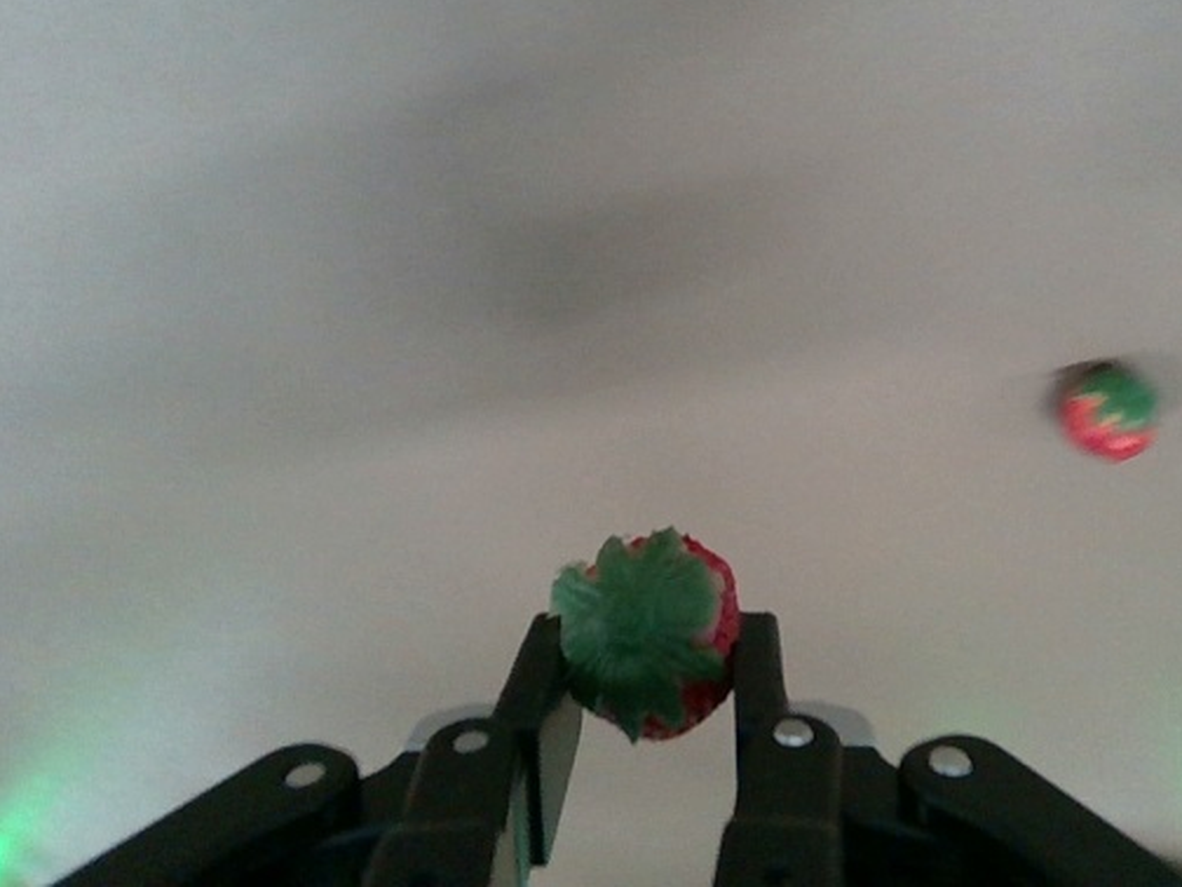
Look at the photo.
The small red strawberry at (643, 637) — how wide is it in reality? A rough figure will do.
Probably around 3 cm.
